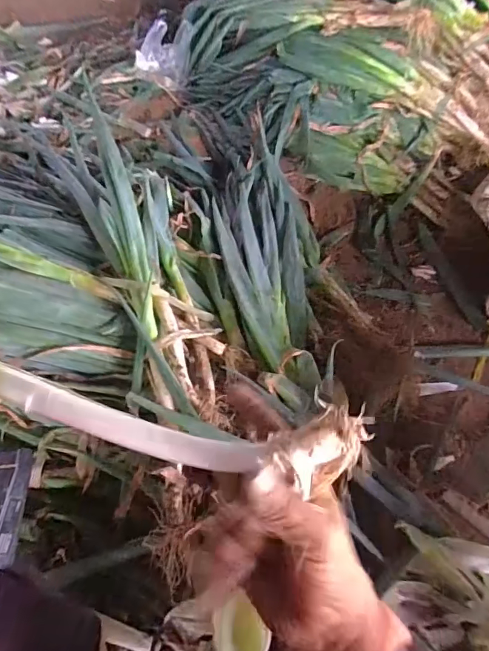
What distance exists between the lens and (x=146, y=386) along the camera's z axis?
0.705 metres

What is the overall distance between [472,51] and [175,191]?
0.784 metres

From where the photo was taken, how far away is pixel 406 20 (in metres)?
1.072

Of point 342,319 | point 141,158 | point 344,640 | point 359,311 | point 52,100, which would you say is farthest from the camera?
point 52,100

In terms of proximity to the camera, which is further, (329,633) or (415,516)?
(415,516)

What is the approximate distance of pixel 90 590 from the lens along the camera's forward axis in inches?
28.60

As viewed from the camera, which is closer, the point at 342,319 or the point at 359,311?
the point at 342,319

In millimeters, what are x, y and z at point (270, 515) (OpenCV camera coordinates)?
(15, 108, 254)

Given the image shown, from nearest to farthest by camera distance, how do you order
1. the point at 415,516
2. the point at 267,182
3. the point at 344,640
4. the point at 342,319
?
the point at 344,640, the point at 415,516, the point at 342,319, the point at 267,182

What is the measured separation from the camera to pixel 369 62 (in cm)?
113.4

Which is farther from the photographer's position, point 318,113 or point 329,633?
point 318,113

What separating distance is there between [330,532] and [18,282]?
63.8 centimetres

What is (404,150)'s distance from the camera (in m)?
1.175

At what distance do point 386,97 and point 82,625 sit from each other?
1244mm

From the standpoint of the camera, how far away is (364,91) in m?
1.159

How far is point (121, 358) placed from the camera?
724mm

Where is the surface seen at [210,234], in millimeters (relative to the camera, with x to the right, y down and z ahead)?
(-70, -189, 934)

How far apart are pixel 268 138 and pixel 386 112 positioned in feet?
1.072

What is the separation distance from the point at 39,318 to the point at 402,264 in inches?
31.61

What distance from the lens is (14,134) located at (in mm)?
1275

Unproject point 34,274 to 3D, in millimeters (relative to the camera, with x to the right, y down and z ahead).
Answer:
(-340, -82, 727)

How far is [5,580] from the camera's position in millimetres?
321

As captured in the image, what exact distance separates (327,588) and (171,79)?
1609 millimetres
